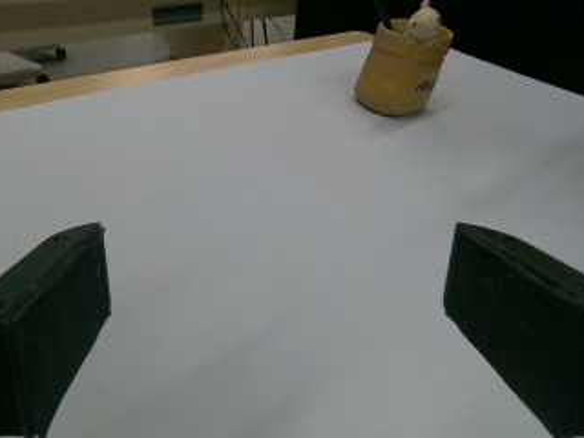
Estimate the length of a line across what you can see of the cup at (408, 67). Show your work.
Physical span ≈ 7.0 cm
Opposite edges: (368, 53), (435, 78)
Apparent span = √((435 − 368)² + (78 − 53)²) = 72 px
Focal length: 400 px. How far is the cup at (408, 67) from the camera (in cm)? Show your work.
Depth = focal length × physical span / apparent span = 400 × 7.0 / 72 = 38.9 cm
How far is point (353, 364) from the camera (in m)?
0.196
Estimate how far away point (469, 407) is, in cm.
18.3
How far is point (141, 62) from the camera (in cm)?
199.4
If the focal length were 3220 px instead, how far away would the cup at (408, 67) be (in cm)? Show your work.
Depth = focal length × physical span / apparent span = 3220 × 7.0 / 72 = 313.1 cm
